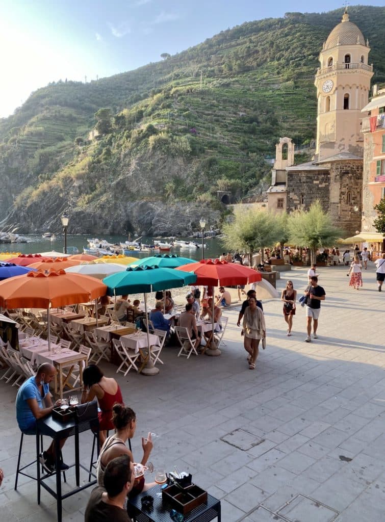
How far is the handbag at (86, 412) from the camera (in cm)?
389.8
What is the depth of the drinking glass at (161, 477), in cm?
319.1
